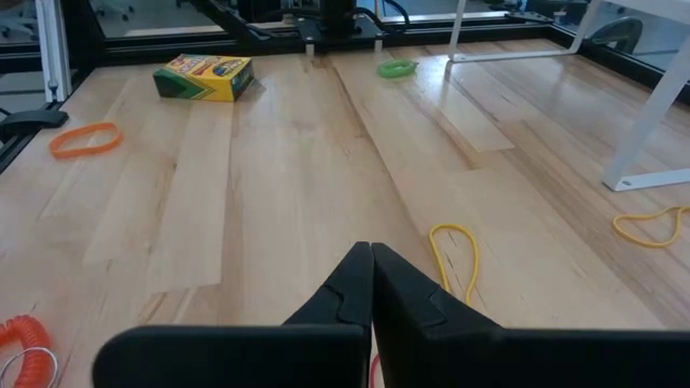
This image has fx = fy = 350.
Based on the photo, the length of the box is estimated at 4 inches.
